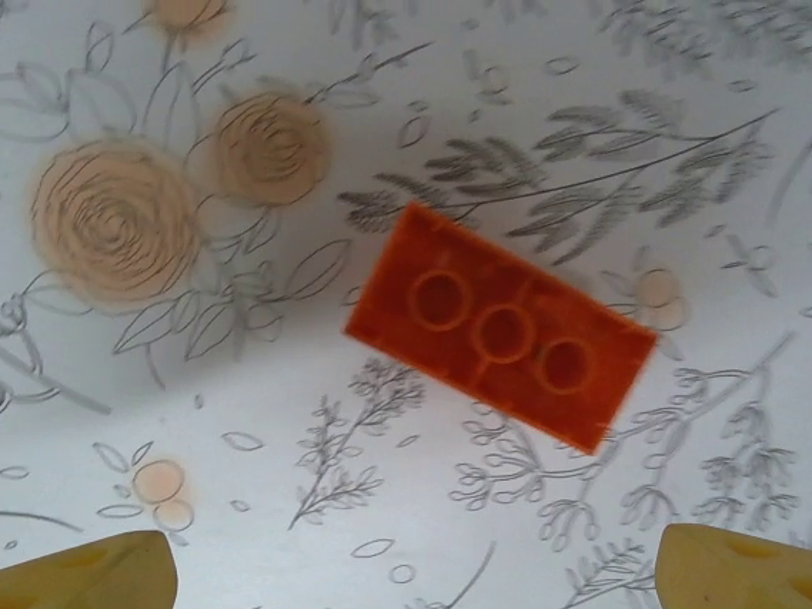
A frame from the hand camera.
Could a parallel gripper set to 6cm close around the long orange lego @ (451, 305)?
Yes.
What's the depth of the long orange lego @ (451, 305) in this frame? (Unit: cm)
Somewhere near 12.0cm.
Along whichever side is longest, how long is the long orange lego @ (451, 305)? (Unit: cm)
Maybe 6.3cm.
